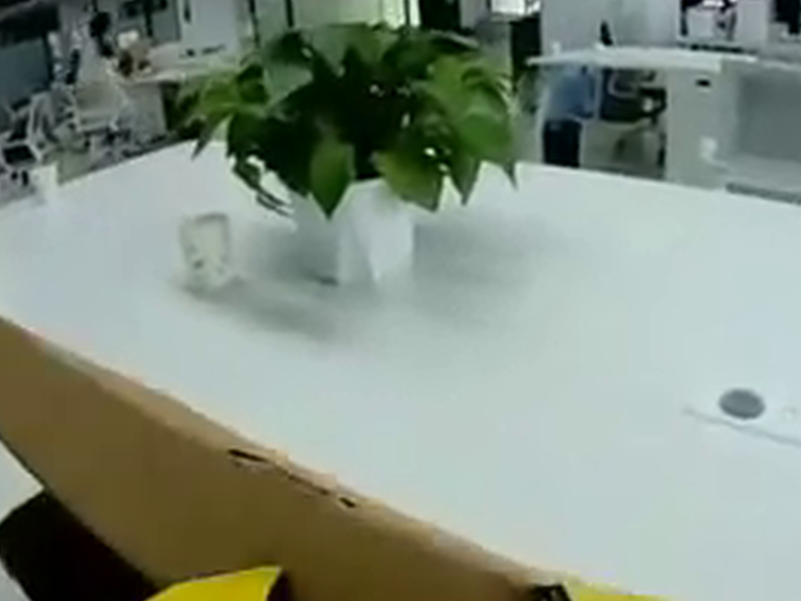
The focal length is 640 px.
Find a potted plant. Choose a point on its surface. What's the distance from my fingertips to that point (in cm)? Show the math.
Where the fingertips would meet: pixel (465, 541), depth ~ 12.8 cm
Potted plant: pixel (368, 116), depth ~ 63.8 cm
Ahead = object depth - fingertip depth = 63.8 - 12.8 = 51.0 cm
Right of the fingertips ~ -5.6 cm
Down from the fingertips ~ -22.2 cm
Total distance = sqrt(ahead**2 + right**2 + down**2) = sqrt(51.0**2 + (-5.6)**2 + (-22.2)**2) = 55.9 cm
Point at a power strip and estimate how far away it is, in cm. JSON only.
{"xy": [781, 420], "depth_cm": 44.2}
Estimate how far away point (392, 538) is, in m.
0.111
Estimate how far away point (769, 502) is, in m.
0.368
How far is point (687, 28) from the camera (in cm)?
490.9
